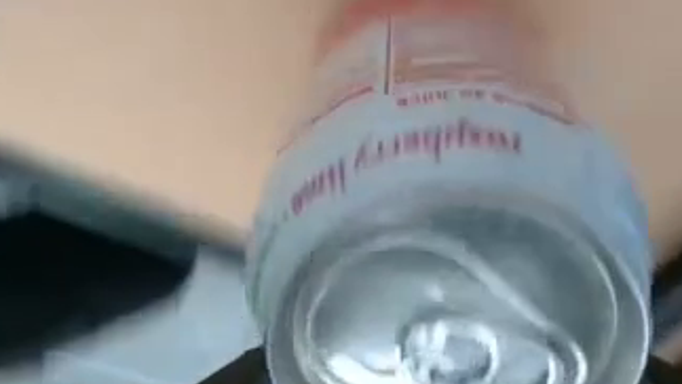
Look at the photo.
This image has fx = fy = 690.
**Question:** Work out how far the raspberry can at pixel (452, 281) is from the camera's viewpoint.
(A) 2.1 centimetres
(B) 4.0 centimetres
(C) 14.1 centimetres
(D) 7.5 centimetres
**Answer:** D

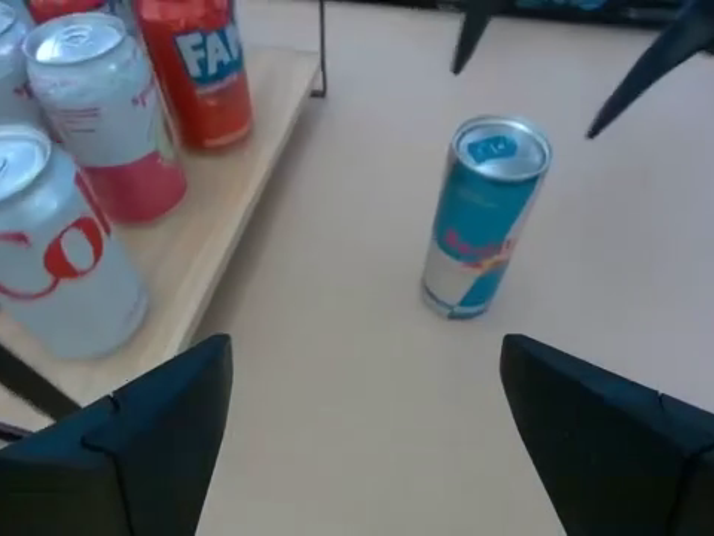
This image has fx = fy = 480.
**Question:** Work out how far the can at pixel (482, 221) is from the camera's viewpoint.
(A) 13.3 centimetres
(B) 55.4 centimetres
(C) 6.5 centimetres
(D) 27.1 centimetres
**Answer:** D

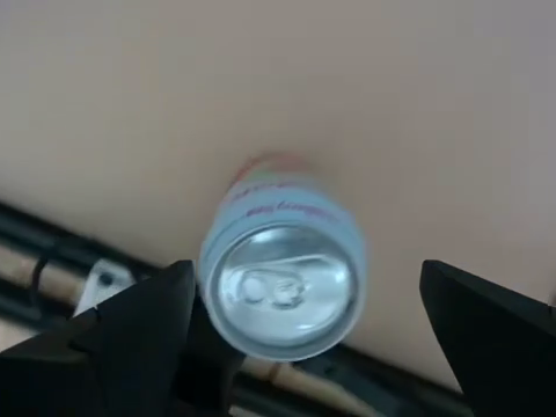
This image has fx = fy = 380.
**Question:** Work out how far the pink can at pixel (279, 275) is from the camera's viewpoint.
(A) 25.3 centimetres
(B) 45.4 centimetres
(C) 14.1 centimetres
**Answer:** C

